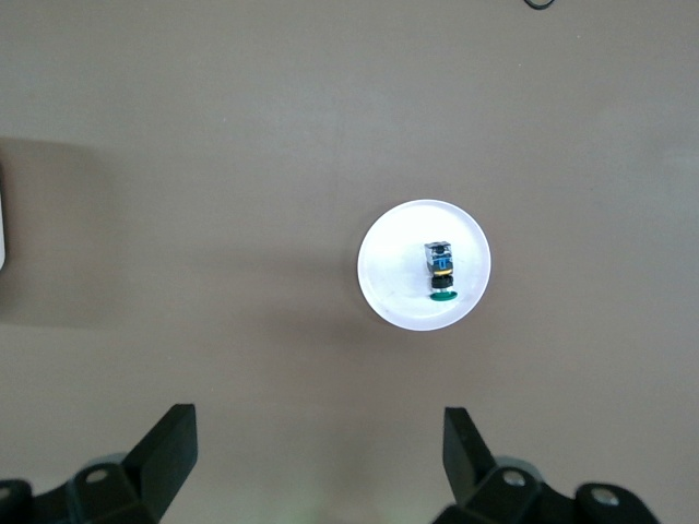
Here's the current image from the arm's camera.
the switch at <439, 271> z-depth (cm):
56.9
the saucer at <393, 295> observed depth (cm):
60.8
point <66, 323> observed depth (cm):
60.6
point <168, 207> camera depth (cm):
58.0
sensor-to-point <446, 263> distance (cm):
56.7
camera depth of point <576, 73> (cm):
56.2
